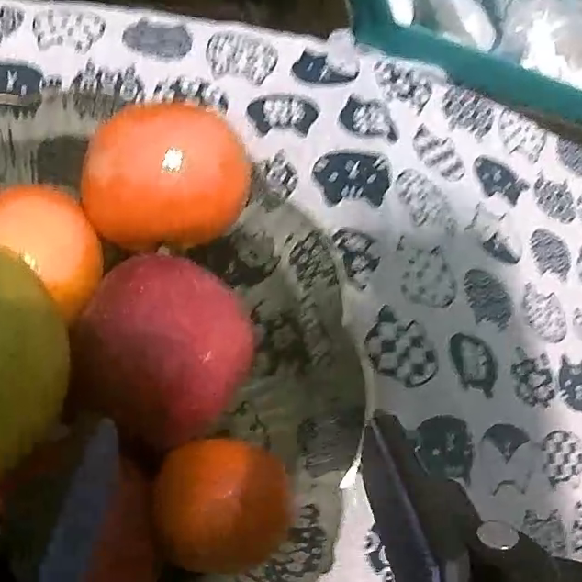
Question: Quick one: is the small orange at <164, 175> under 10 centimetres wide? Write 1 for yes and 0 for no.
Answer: 1

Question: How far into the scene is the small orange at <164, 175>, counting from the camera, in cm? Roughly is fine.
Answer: The small orange at <164, 175> sits about 19 centimetres away.

